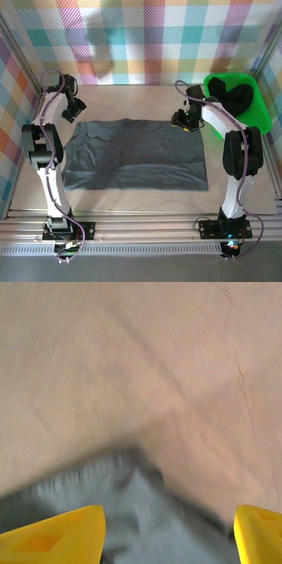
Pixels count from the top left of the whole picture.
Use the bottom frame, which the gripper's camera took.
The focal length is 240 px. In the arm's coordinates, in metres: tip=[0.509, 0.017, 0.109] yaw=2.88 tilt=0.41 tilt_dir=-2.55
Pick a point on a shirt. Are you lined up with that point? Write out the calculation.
Shirt: pixel (141, 542)
Going straight down, the gripper lands at: (137, 459)
Offset right in the image ≈ 0.001 m
Offset up in the image ≈ -0.069 m
Image right, in the arm's axes = (cos(yaw), sin(yaw)) = (cos(2.88), sin(2.88)) = (-0.966, 0.259)
Image up, in the arm's axes = (-sin(yaw), cos(yaw)) = (-0.259, -0.966)
Move = offset right × image right + offset up × image up = 0.001 × (-0.966, 0.259) + (-0.069) × (-0.259, -0.966) = (0.017, 0.067) m
New position = tip + move = (0.509, 0.017) + (0.017, 0.067) = (0.526, 0.084) m
Distance to move = √(0.017² + 0.067²) = 0.069 m
Lined up (within 0.02 m)? 0.069 ≥ 0.02, so no
